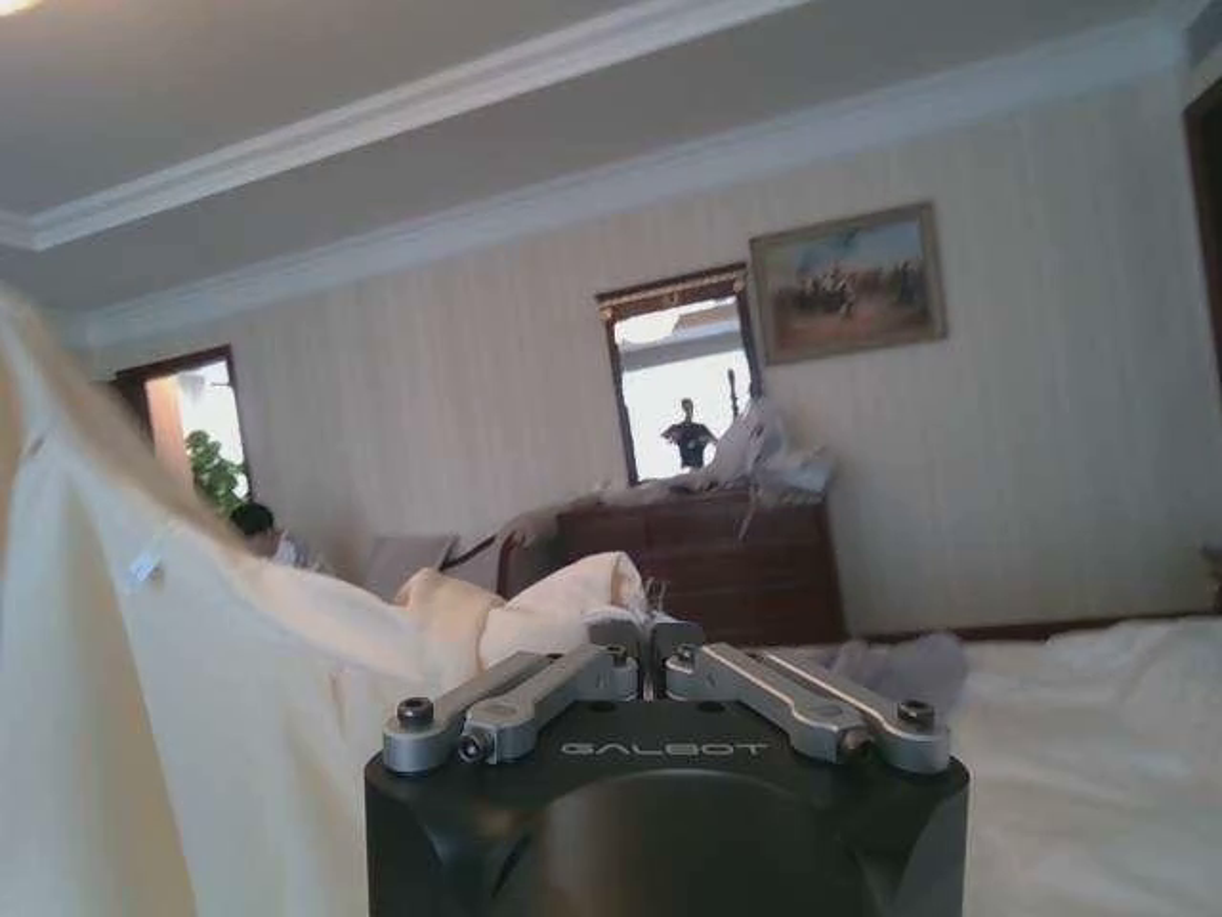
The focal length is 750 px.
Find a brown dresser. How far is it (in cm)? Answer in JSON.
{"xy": [707, 562], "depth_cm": 319.3}
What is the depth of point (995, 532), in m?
3.284
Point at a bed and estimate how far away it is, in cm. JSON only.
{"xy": [1089, 767], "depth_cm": 98.2}
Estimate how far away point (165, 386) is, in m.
4.679
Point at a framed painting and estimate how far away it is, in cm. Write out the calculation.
Position in the image: (844, 285)
Opposite edges: (754, 298), (939, 269)
Size in pixels = √((939 − 754)² + (298 − 269)²) = 187 px
Actual size ≈ 81.0 cm
Depth = focal length × actual size ÷ size in pixels = 750 × 81.0 ÷ 187 = 324.9 cm
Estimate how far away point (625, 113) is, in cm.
311.0
